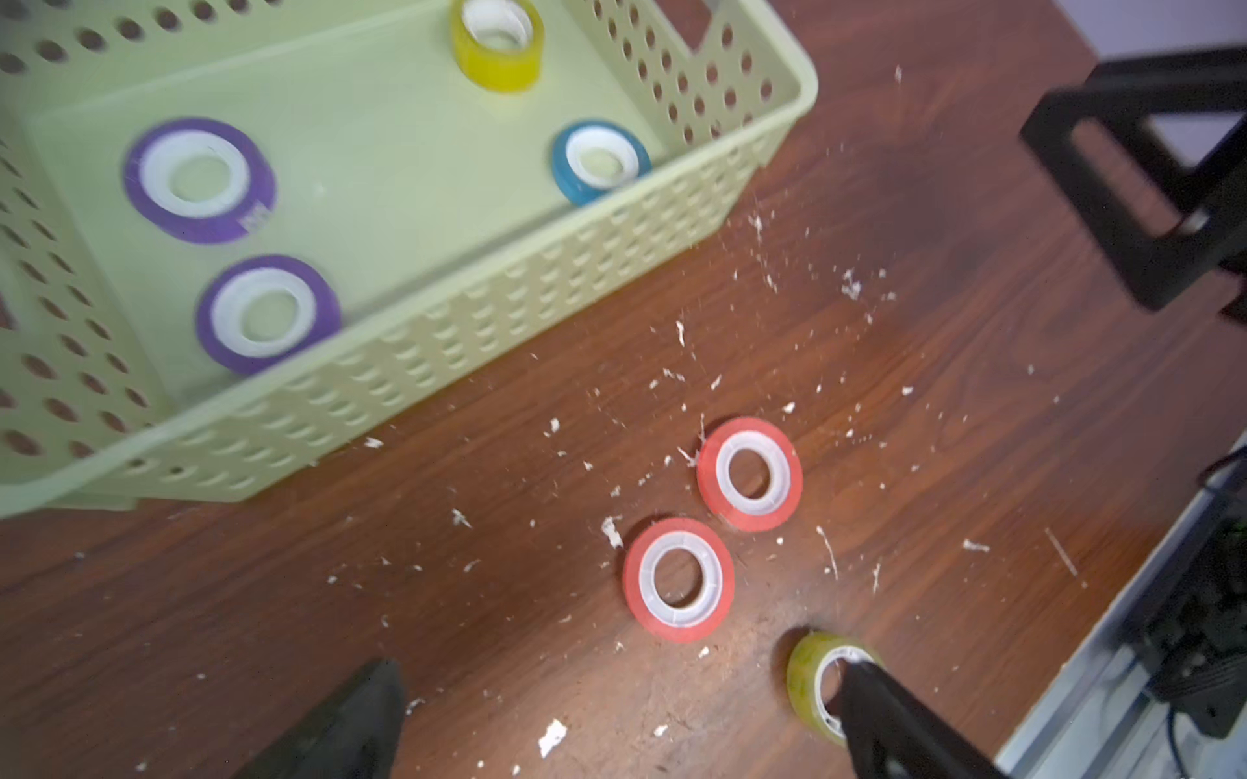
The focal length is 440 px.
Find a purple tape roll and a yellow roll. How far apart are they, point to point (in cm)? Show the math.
Purple tape roll: at (214, 220), depth ≈ 19.7 cm
Yellow roll: at (504, 71), depth ≈ 24.6 cm
Difference across the image ≈ 15.3 cm
Depth difference = 24.6 − 19.7 = 4.9 cm
Total distance = √(difference across the image² + depth difference²) = √(15.3² + 4.9²) = 16.1 cm
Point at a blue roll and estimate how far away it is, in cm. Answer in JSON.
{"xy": [586, 136], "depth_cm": 24.9}
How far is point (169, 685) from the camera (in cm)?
16.2
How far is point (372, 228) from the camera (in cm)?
21.8
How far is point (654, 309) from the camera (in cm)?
24.2
